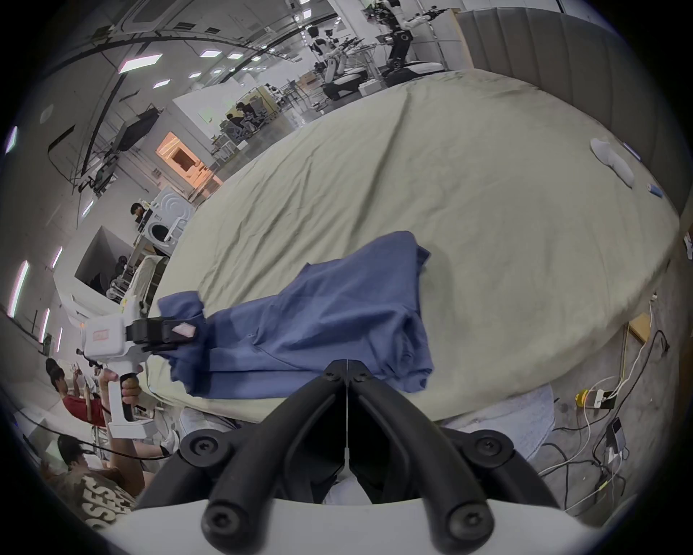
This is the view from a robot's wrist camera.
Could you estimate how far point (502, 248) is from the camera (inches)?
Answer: 7.4 inches
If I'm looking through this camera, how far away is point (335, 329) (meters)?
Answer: 0.207 meters
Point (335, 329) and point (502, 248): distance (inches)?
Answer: 8.2 inches
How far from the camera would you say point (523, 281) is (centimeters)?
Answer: 16.3 centimeters
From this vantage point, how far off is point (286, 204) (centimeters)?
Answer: 44.3 centimeters
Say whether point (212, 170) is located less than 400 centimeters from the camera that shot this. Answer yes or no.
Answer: no
